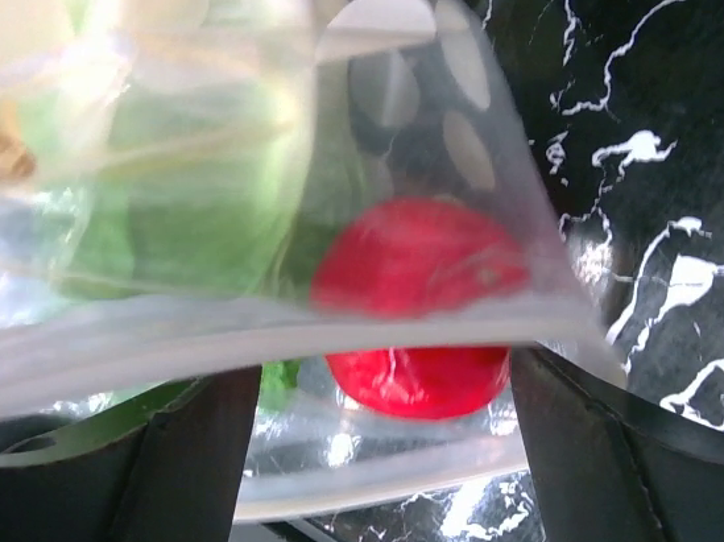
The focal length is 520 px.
- Which is further into the scene, point (470, 437) or point (425, 140)?
= point (470, 437)
- Less than 8.7 inches from the camera: is that where point (649, 259) is?
= Yes.
- how far away is point (406, 416) from the camera in this shot
I need it in inches.
= 6.2
- Estimate the true distance between point (319, 280) and point (649, 259). I need it in inches.
= 4.4
- Quick one: depth of point (319, 280) (inches)?
= 6.4
- depth of point (580, 205)
I need it in inches.
= 6.9
